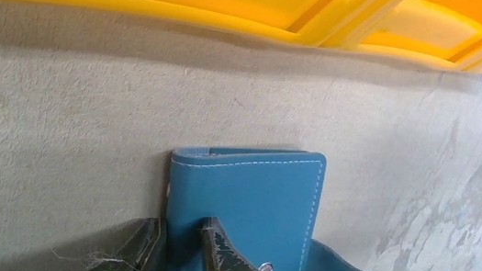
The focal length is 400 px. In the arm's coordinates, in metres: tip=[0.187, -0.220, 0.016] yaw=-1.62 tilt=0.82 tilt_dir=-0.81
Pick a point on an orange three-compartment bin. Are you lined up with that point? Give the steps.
Orange three-compartment bin: pixel (459, 4)
Where the gripper would land if lowered straight down: (183, 228)
Gap right in the picture ≈ 0.122 m
Gap up in the picture ≈ 0.085 m
Picture right, in the arm's axes = (cos(yaw), sin(yaw)) = (cos(-1.62), sin(-1.62)) = (-0.049, -0.999)
Picture up, in the arm's axes = (-sin(yaw), cos(yaw)) = (0.999, -0.049)
Move = gap right × picture right + gap up × picture up = 0.122 × (-0.049, -0.999) + 0.085 × (0.999, -0.049) = (0.079, -0.126) m
New position = tip + move = (0.187, -0.220) + (0.079, -0.126) = (0.266, -0.346) m
Distance to move = √(0.079² + (-0.126)²) = 0.149 m
Lined up (within 0.02 m)? 0.149 ≥ 0.02, so no
